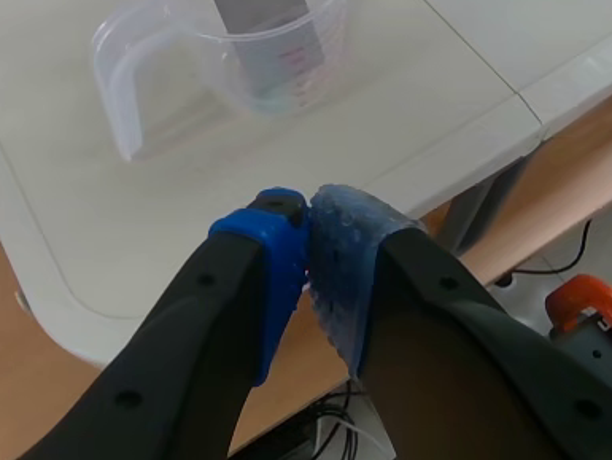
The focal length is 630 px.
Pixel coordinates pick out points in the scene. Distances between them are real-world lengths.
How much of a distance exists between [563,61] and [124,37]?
0.749ft

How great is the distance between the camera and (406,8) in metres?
0.36

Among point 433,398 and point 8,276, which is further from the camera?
point 8,276

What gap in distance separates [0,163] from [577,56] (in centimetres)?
31.6

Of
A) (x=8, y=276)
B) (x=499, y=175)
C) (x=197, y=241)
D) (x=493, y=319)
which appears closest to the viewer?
(x=493, y=319)

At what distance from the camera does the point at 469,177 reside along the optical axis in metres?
0.32

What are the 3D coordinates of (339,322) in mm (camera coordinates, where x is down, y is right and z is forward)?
(17, 6, 121)

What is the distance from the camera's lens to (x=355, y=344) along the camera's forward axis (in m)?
0.12

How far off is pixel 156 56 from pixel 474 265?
0.31 metres

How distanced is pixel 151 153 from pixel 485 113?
0.18 meters

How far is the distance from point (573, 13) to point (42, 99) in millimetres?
301

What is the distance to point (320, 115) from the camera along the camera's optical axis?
0.34m

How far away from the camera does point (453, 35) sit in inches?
13.71

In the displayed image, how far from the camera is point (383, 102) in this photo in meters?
0.34

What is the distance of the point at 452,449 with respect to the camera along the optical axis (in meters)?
0.09

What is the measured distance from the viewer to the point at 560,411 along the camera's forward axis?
6.9 cm

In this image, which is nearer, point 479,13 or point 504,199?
point 479,13

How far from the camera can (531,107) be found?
33.0 cm

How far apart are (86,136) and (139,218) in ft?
0.20

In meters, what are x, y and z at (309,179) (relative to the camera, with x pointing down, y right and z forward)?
(-0.026, 0.001, 0.322)

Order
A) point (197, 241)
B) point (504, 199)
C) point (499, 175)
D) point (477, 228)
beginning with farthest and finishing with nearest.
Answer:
point (477, 228) > point (504, 199) > point (499, 175) > point (197, 241)

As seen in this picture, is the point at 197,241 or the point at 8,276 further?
the point at 8,276

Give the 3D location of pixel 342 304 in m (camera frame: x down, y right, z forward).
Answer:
(0.014, 0.007, 0.119)
